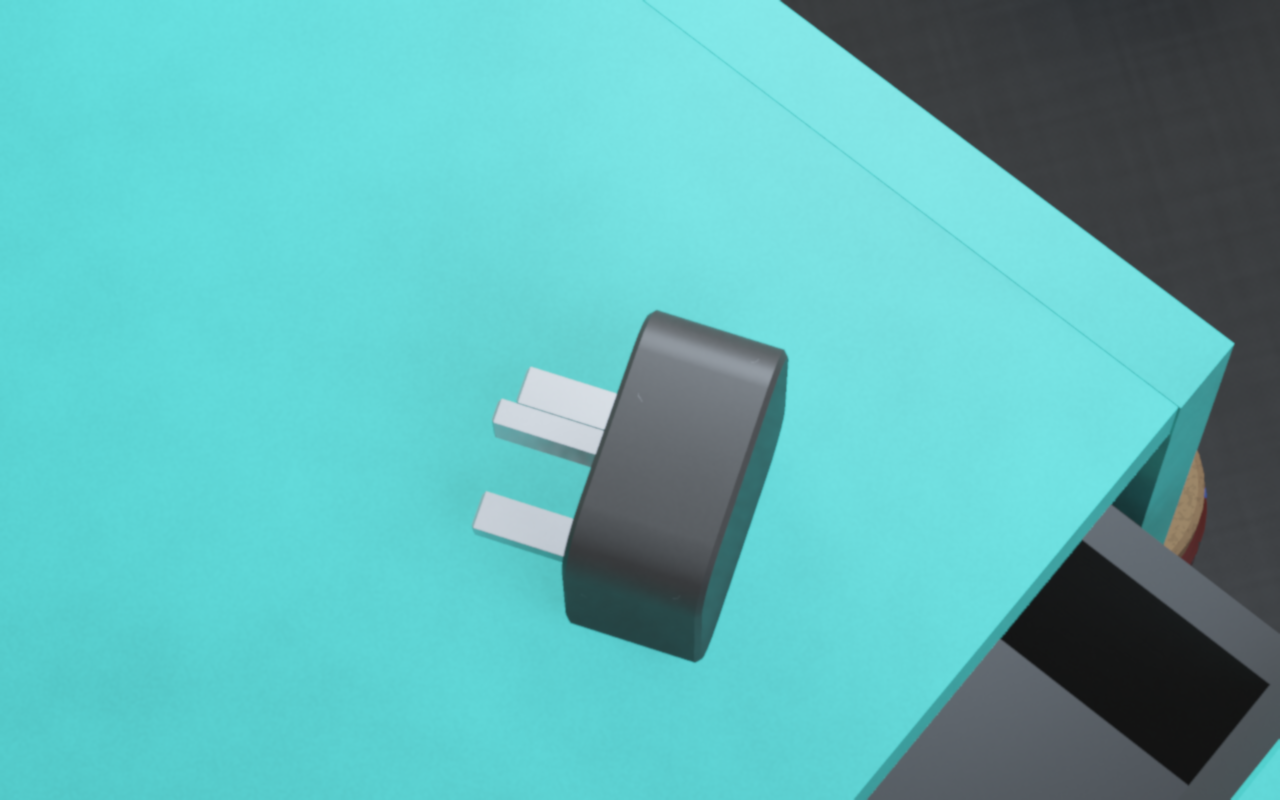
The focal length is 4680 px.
Along the camera's viewing axis, the point at (x=112, y=63) is 78.4cm out.
For the point at (x=1071, y=792) versus the charger at (x=650, y=480), closer to the camera is the charger at (x=650, y=480).
distance from the charger at (x=650, y=480) to the point at (x=10, y=147) is roughly 13.6cm
The z-distance from the camera to the point at (x=10, y=147) is 78.0cm.
Seen from the camera, the point at (x=253, y=103) lies at a depth of 78.2cm.
The range from the camera to the point at (x=1078, y=308) is 76.9cm.
